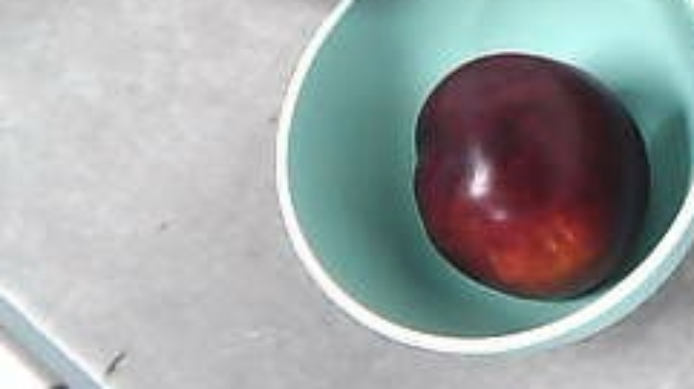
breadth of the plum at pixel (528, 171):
6.0 centimetres
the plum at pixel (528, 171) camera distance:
31.7 centimetres
